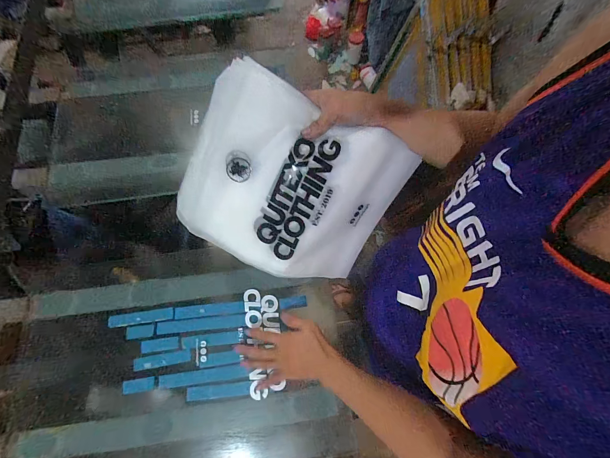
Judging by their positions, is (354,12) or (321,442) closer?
(321,442)

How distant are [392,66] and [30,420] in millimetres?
1535

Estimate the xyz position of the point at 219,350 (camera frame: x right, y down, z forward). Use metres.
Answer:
(-0.165, 0.235, 0.538)

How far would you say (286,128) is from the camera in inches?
15.88

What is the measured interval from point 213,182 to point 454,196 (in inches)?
13.17

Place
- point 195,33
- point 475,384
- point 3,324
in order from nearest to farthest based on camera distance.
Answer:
point 475,384
point 3,324
point 195,33

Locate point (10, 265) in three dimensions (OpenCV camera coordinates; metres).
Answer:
(-0.624, 0.078, 0.590)

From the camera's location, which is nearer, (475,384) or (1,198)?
(475,384)

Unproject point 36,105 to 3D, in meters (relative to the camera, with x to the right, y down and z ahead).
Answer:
(-0.668, -0.306, 0.691)

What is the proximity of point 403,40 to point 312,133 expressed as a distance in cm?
100.8

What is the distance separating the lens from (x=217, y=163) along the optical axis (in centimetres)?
42.1

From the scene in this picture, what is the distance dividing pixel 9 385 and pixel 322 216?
26.36 inches

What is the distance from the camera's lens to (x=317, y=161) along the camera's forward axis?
39.0 centimetres

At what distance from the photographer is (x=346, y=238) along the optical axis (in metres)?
0.479

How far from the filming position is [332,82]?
180.8 cm

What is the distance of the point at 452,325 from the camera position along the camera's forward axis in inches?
11.45

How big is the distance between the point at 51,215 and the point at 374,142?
721mm

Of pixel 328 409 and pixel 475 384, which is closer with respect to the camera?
pixel 475 384

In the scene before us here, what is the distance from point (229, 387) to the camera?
0.521m

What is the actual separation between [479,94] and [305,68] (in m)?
1.273

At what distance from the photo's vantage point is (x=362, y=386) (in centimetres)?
42.6

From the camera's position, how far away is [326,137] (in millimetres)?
397

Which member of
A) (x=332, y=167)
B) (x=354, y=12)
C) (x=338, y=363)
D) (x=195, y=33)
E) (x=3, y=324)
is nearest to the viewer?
(x=332, y=167)
